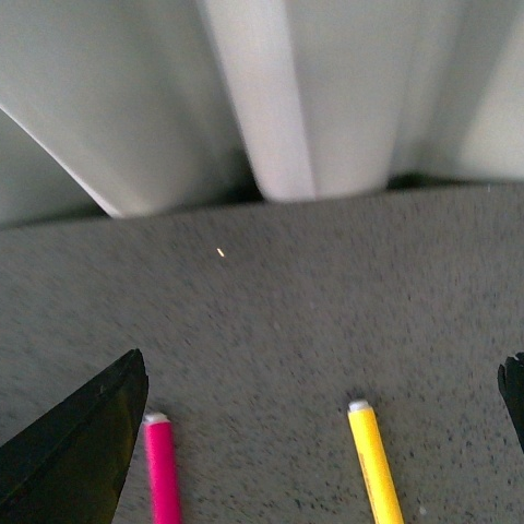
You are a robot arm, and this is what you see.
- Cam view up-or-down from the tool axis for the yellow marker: Down.
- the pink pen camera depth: 0.267 m.
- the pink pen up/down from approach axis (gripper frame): 0.172 m down.
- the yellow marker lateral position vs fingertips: 0.045 m right.
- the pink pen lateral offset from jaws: 0.081 m left.
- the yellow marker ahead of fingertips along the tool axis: 0.083 m.
